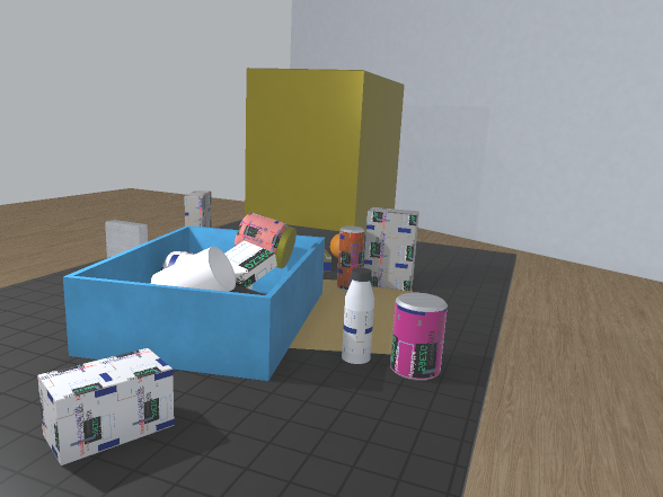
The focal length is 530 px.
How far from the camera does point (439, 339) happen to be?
2.428 feet

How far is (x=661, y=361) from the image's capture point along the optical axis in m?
2.318

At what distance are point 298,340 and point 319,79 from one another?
63.29 inches

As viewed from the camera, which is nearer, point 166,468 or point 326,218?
point 166,468

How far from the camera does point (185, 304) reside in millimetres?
721

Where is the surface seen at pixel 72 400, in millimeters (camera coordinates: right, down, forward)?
(-257, 152, 528)

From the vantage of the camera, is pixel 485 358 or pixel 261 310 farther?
pixel 485 358

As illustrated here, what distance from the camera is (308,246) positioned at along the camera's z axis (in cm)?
108.3

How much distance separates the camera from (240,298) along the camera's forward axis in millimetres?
705

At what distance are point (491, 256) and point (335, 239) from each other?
0.473 metres

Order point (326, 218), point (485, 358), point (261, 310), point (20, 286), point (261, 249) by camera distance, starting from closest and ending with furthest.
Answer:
point (261, 310), point (485, 358), point (261, 249), point (20, 286), point (326, 218)

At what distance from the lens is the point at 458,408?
0.679 meters

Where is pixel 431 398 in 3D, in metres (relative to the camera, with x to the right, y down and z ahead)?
(0.133, 0.200, 0.701)

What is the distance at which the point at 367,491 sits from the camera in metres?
0.516

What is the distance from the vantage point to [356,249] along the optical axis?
43.59 inches

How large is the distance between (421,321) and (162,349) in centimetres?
36.3

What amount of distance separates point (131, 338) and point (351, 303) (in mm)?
316

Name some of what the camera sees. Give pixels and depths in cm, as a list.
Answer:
- jar (267, 236): 95.5 cm
- bottle (359, 318): 77.3 cm
- box (391, 247): 114.2 cm
